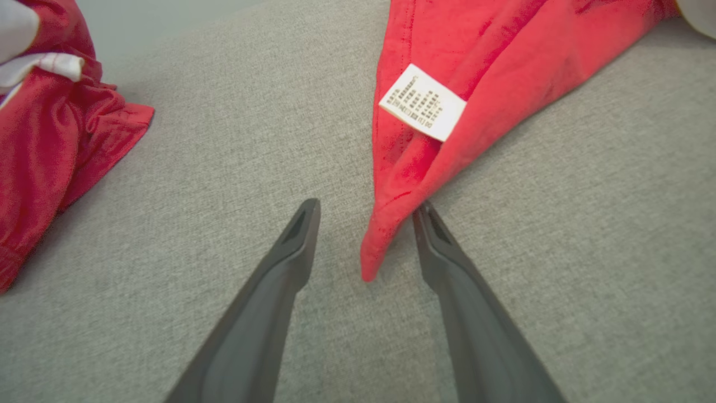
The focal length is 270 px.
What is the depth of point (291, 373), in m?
0.094
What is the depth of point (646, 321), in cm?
9.1
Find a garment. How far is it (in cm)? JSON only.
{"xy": [533, 63], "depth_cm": 12.3}
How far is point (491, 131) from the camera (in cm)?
11.8
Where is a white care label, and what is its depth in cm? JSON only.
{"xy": [418, 101], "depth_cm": 11.0}
